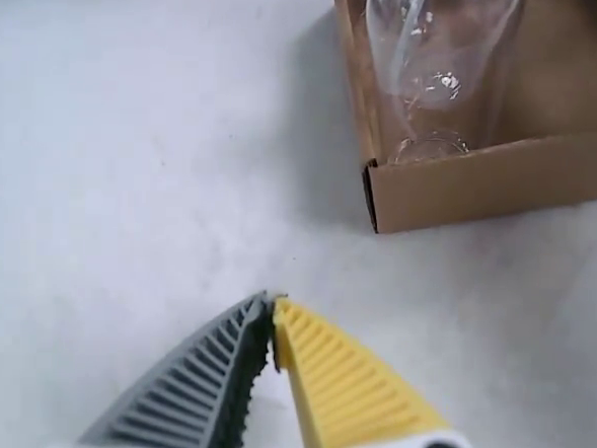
Pixel x=391, y=300 is how far from the camera?
1. 17.5cm
2. 10.6cm
Answer: 1
does pixel x=50, y=307 sit closer to the lens than pixel x=579, y=350 does
1. No
2. Yes
Answer: 1
Which one is farther, camera-wise: pixel x=22, y=401 or pixel x=149, y=47?
1. pixel x=22, y=401
2. pixel x=149, y=47
Answer: 2
Identify whichever of pixel x=297, y=94 and pixel x=520, y=442 lies farther from the camera.
1. pixel x=297, y=94
2. pixel x=520, y=442
Answer: 1
What is the true 3D distance from pixel x=297, y=94 to pixel x=520, y=442?
1. 37.8cm
2. 17.7cm
Answer: 2
Next, the distance between pixel x=22, y=401 and pixel x=50, y=307.
1. 8.8cm
2. 6.0cm
3. 2.8cm
4. 4.1cm
Answer: 4
